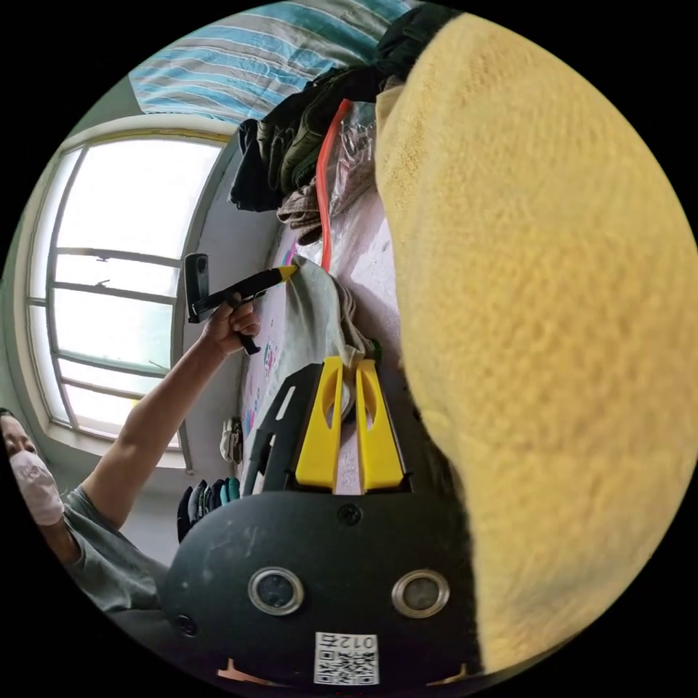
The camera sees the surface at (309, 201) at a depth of 27.7 centimetres.
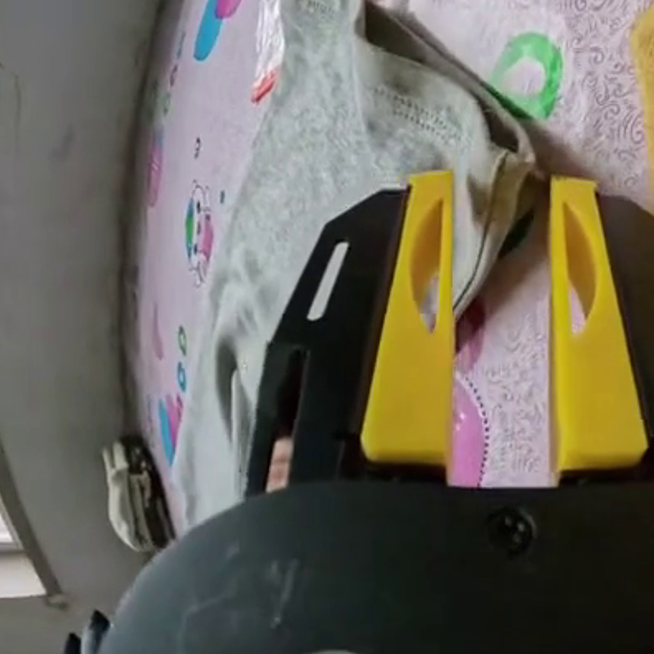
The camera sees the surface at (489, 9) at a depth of 17.2 centimetres.
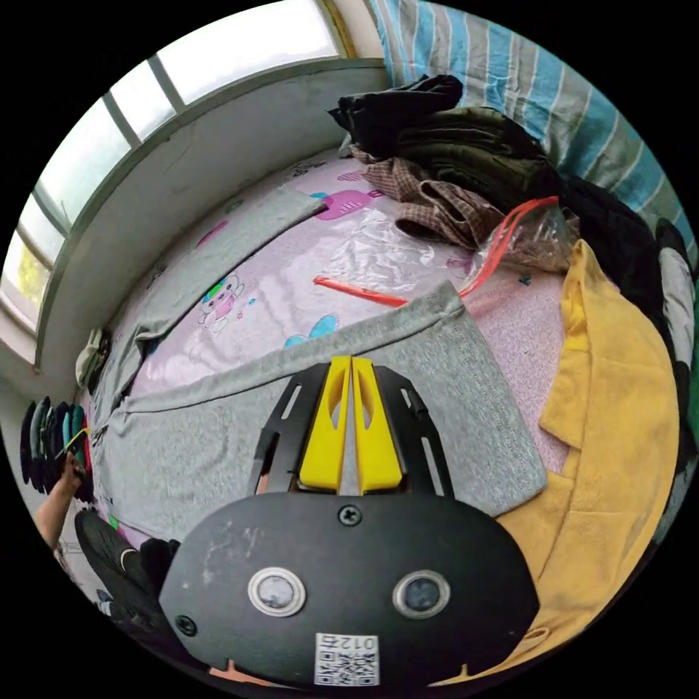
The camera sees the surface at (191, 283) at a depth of 42.4 centimetres.
